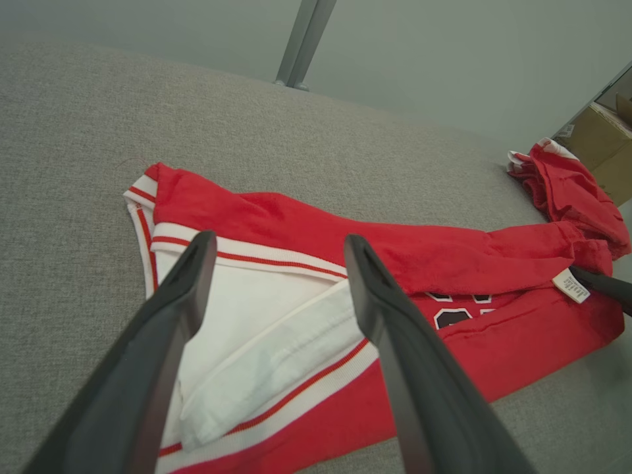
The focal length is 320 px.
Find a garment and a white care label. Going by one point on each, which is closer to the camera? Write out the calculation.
Garment: at (280, 405), depth: about 15.4 cm
White care label: at (567, 284), depth: about 27.8 cm
Depths: 15.4 < 27.8
Closer: garment
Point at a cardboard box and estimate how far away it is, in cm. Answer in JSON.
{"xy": [626, 147], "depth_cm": 84.5}
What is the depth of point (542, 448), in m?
0.210
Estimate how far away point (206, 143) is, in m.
0.265
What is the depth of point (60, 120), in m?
0.229
